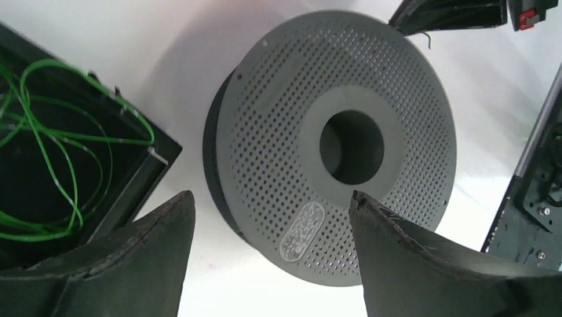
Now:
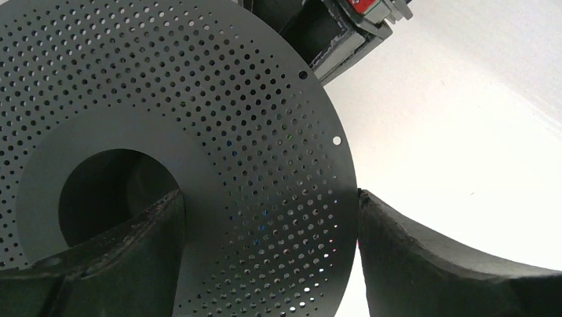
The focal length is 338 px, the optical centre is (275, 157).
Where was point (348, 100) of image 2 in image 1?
hidden
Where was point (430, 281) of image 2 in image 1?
on the gripper
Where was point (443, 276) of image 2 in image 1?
on the gripper
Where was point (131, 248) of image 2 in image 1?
on the gripper
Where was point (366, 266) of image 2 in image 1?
on the gripper
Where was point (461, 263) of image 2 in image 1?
on the gripper
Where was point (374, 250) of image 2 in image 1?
on the gripper
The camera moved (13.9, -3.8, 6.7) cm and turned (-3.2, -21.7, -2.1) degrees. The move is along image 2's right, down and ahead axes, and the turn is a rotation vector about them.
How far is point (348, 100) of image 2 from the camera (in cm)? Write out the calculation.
Match in image 1: hidden, so can't triangulate
Depth ≈ 20.1 cm
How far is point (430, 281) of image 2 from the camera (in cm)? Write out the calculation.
Match in image 1: it moves with the camera, so can't triangulate
Depth ≈ 7.6 cm
